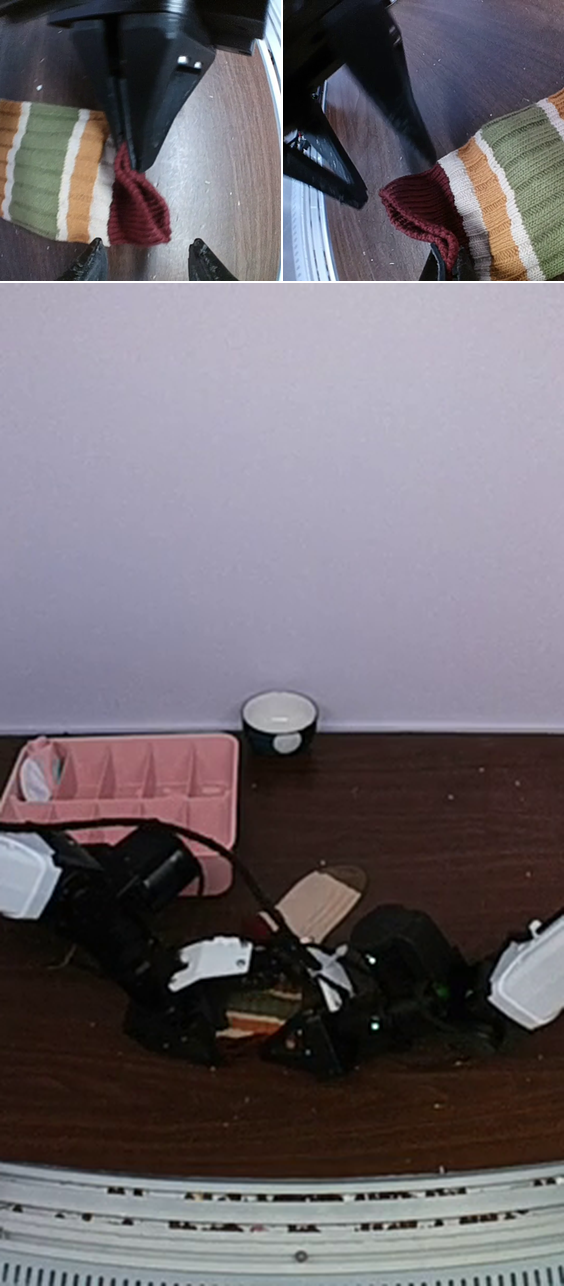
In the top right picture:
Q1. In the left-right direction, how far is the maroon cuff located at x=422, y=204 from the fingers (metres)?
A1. About 0.013 m to the left, I think.

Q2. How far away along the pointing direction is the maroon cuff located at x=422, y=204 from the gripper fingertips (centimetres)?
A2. Roughly 1.4 cm.

